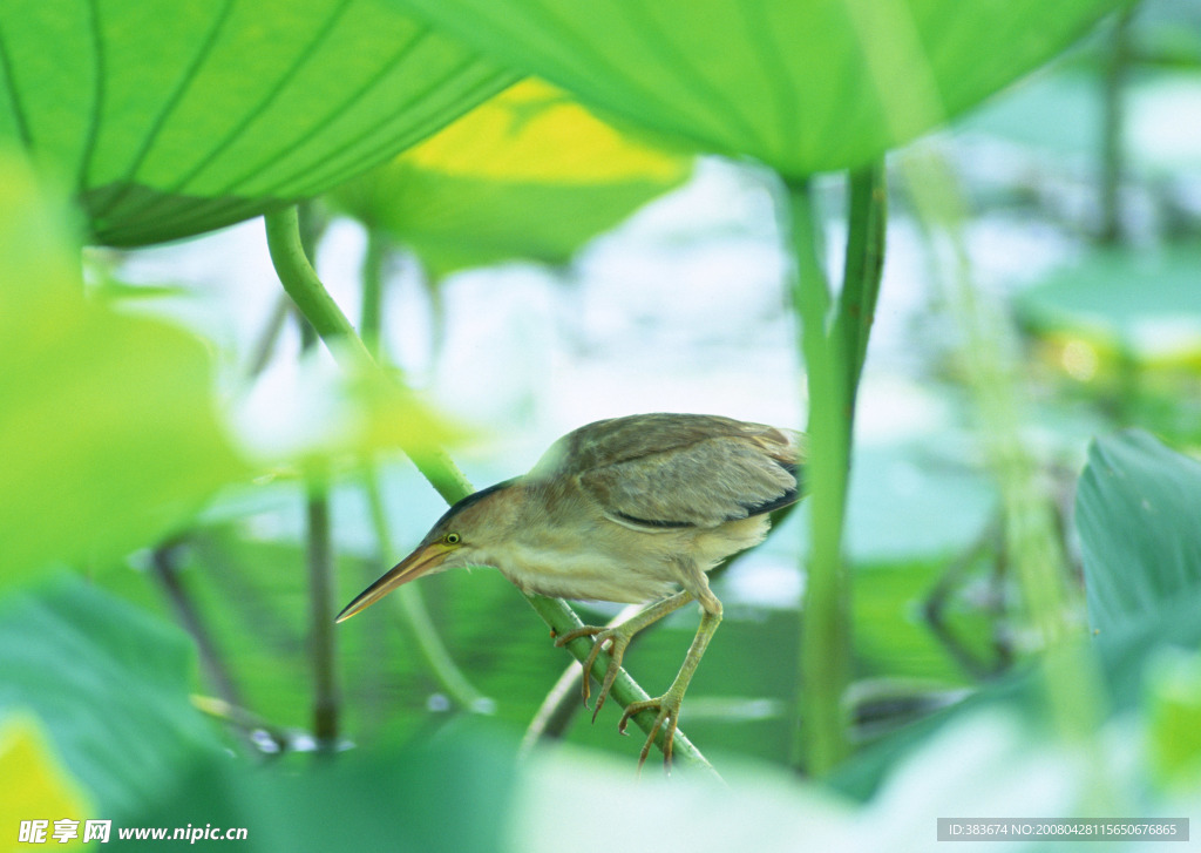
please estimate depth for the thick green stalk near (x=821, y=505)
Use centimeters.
90.9cm.

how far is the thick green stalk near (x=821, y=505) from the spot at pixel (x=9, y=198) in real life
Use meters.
0.485m.

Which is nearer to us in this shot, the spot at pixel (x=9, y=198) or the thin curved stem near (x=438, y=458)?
The spot at pixel (x=9, y=198).

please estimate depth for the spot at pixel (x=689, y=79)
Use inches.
31.3in.

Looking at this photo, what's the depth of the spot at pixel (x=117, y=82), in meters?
0.836m.

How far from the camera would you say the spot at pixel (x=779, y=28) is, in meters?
0.773m.

